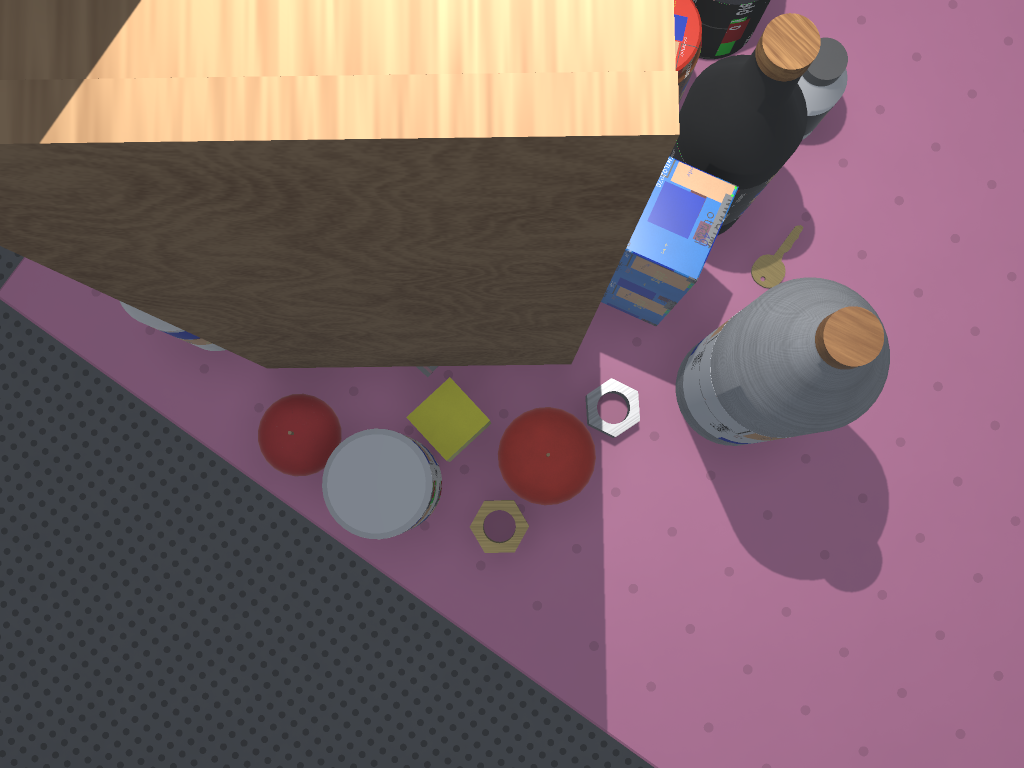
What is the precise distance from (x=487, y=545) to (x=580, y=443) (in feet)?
0.352

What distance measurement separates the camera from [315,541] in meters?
1.630

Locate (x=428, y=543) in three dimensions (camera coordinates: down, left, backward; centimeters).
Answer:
(12.1, 6.4, -85.5)

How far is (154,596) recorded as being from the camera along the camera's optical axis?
162.3cm

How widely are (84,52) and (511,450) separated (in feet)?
1.759

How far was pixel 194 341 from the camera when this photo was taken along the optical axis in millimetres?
808

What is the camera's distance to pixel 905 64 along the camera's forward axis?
0.886 meters

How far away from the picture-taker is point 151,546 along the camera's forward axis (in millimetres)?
1630

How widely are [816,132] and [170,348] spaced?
1.744ft

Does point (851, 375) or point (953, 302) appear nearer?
point (851, 375)

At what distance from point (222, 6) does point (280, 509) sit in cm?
139.0

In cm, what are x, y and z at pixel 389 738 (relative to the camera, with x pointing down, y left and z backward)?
(50.7, 17.5, -160.5)

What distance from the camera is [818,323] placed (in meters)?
0.573

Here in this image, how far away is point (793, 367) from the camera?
0.593m

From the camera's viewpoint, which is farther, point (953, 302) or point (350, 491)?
point (953, 302)

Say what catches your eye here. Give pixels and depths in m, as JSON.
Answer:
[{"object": "key", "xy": [774, 263], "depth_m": 0.869}, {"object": "cube", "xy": [449, 420], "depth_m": 0.819}]

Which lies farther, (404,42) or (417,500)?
(417,500)

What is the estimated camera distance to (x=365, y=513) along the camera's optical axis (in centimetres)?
74.7
